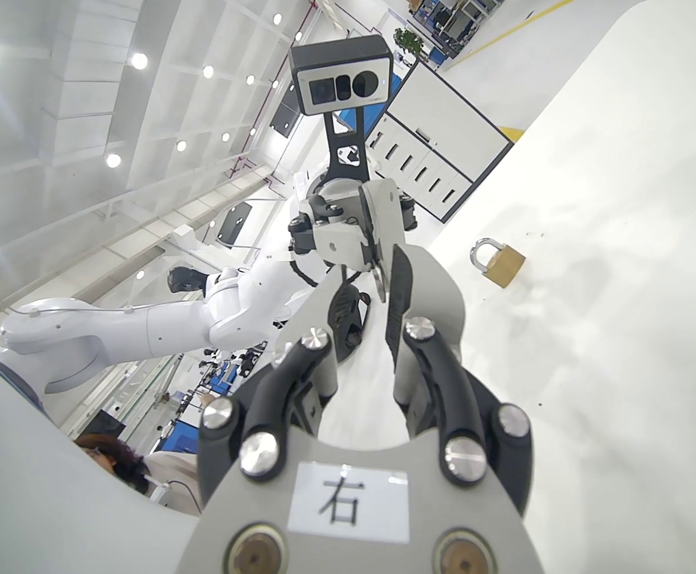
How far away does the padlock at (498, 262) sit from the point where this was shot, in centimeters? Leave out the unit. 32
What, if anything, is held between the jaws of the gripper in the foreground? The gripper in the foreground is not holding anything.
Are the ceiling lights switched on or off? The ceiling lights are switched on.
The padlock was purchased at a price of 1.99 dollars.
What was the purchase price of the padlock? The purchase price of the padlock was 1.99 dollars.
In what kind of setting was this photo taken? It was taken in a bright, high-ceilinged indoor workspace containing robotic equipment.
